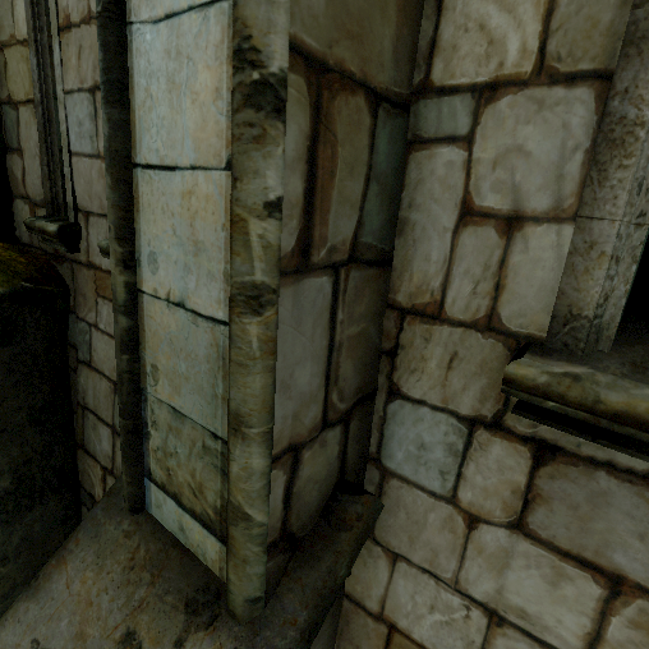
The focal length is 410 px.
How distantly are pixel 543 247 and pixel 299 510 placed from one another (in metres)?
0.88

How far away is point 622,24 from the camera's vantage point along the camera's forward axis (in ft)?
2.44

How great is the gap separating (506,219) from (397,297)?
1.13ft

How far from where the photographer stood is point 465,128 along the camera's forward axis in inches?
37.3

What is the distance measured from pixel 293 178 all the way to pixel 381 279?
0.43 metres

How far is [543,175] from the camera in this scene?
2.84ft

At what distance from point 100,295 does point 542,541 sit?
2370 mm

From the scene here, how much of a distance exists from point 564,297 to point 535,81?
463 mm

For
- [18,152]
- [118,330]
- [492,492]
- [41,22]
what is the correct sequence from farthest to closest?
1. [18,152]
2. [41,22]
3. [118,330]
4. [492,492]

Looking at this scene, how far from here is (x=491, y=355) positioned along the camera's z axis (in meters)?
1.00

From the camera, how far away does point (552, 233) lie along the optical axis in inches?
34.5

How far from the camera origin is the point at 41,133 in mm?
2456

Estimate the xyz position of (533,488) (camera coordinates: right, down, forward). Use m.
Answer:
(0.53, 0.41, 0.99)

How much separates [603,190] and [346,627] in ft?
5.14

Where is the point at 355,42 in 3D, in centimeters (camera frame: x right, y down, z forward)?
(6, -56, 82)

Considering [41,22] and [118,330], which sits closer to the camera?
[118,330]

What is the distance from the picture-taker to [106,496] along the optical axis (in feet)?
4.79

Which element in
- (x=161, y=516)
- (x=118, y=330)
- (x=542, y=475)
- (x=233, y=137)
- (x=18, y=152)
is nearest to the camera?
(x=233, y=137)

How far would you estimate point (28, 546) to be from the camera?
8.40 ft

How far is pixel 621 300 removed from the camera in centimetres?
84

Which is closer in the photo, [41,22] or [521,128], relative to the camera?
[521,128]

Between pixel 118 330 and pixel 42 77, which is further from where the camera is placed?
pixel 42 77

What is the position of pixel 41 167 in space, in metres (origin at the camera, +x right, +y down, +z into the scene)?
(-1.69, -0.94, 2.57)
